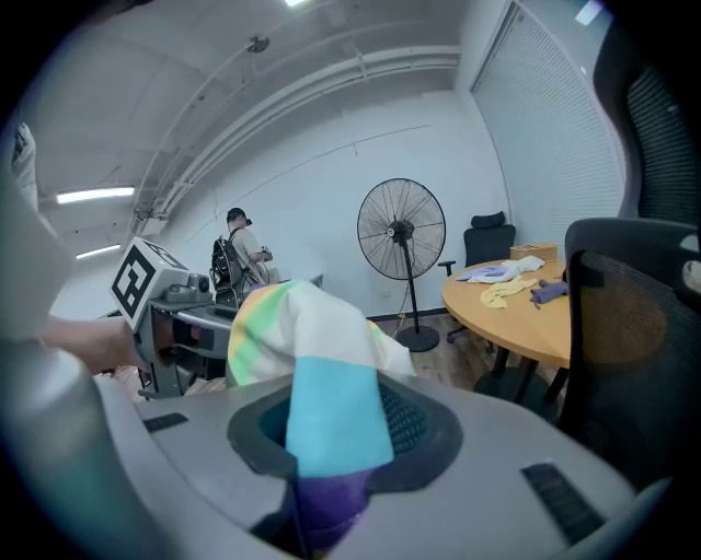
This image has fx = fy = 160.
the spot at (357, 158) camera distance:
1544mm
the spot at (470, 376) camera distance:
911mm
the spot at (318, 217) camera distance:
1833mm
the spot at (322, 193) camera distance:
1742mm
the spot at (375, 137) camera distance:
1434mm
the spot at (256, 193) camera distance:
1930mm
